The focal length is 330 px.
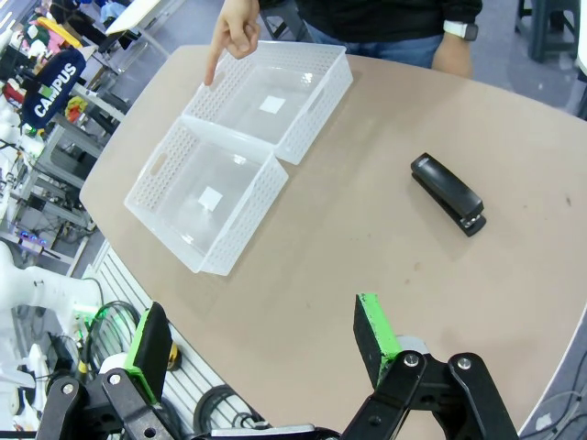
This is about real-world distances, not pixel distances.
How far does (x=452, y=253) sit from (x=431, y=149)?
6.09 inches

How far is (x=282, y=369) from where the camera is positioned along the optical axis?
428 mm

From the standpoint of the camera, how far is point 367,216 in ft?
1.481

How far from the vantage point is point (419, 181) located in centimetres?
42.5

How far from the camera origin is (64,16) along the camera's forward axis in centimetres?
234.4

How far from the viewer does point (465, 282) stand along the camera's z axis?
0.361 m

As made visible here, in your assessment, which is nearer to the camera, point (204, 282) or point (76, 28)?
point (204, 282)

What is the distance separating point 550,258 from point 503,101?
0.802ft

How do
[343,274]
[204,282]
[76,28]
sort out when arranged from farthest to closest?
[76,28] > [204,282] > [343,274]

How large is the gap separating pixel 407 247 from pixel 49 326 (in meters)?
3.150

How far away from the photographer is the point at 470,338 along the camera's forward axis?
33.5 cm

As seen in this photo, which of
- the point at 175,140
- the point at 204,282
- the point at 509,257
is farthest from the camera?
the point at 175,140

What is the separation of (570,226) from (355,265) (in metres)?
0.296

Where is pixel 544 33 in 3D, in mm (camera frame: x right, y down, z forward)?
(1203, -930, 1067)

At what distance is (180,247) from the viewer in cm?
52.1

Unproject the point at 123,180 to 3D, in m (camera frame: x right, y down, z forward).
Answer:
(-0.446, -0.123, 0.789)

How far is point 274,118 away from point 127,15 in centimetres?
198.9

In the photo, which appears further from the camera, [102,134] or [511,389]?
[102,134]

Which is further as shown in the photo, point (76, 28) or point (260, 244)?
point (76, 28)

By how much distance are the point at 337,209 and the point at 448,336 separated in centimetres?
23.2

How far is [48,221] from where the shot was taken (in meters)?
2.756

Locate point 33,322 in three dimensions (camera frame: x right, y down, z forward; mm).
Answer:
(-2525, 924, 2433)

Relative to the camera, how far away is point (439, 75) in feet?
1.551
